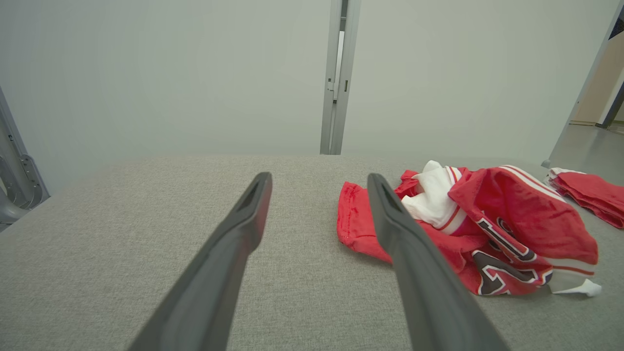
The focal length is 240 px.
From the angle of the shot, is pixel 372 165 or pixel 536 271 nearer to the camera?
pixel 536 271

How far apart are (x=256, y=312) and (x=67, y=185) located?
1.416ft

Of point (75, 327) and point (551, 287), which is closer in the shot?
point (75, 327)

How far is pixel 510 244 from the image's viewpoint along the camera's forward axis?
230 mm

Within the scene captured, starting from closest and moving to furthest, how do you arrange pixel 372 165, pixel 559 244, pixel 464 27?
pixel 559 244, pixel 372 165, pixel 464 27

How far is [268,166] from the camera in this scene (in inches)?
18.21

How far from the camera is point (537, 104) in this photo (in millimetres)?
889

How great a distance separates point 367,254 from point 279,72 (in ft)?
2.101

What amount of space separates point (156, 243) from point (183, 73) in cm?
61.0

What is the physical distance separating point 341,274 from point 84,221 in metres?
0.340

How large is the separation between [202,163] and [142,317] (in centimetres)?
30.7

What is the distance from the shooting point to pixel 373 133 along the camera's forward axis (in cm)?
86.0

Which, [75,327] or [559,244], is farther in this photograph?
[559,244]

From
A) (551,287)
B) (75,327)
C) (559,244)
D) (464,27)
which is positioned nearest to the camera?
(75,327)

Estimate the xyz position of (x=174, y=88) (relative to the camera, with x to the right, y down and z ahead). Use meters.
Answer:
(-0.426, -0.244, 0.726)

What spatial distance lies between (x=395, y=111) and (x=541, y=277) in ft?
2.246

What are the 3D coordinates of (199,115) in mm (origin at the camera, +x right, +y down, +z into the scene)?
(-367, -171, 768)

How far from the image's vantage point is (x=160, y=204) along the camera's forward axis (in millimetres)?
337

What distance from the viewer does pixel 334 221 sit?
0.319 m

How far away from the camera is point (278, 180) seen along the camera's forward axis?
0.409 meters

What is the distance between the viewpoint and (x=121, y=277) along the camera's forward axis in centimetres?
23.1

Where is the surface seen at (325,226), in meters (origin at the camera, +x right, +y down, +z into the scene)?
(0.018, 0.077, 0.310)

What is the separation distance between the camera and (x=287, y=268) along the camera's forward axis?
0.830 ft
